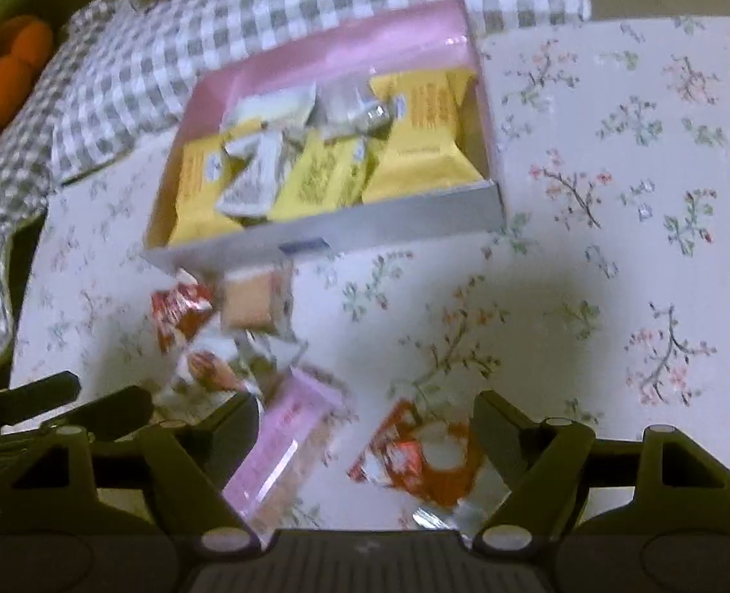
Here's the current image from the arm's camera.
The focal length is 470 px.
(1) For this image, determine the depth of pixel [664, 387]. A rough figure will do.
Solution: 207 millimetres
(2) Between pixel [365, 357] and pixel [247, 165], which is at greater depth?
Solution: Pixel [247, 165]
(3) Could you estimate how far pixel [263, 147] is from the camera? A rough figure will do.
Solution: 304 millimetres
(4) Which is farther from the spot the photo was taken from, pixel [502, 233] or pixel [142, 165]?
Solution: Pixel [142, 165]
